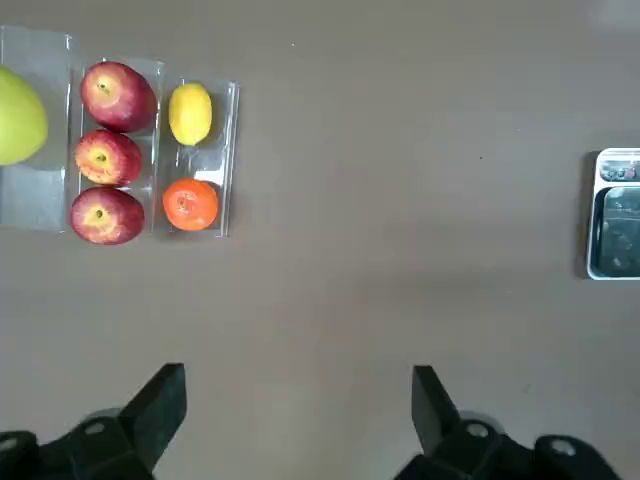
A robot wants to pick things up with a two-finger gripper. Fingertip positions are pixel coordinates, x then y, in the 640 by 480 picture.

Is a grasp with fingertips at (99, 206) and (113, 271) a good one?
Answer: No

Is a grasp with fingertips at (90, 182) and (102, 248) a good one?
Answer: Yes

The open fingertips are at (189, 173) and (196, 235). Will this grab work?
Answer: Yes

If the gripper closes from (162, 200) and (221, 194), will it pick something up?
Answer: No

